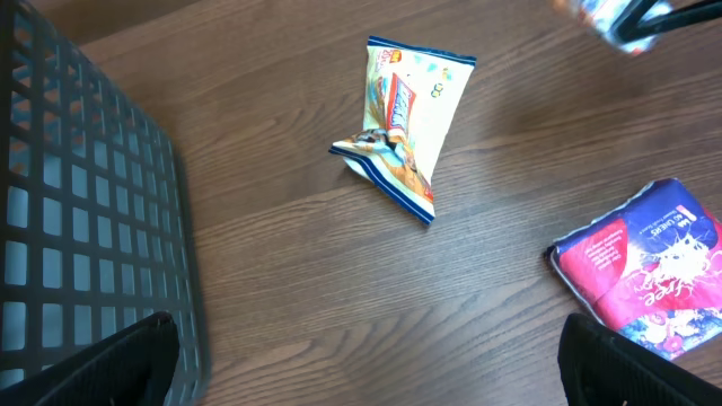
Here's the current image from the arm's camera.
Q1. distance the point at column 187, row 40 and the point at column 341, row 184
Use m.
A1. 0.353 m

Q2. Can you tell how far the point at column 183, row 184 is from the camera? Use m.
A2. 0.467 m

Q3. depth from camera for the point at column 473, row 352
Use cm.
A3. 36.9 cm

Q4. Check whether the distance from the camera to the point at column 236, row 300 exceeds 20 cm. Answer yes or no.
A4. Yes

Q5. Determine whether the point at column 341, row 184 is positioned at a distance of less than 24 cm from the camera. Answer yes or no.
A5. No

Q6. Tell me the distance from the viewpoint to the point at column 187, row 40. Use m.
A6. 0.560 m

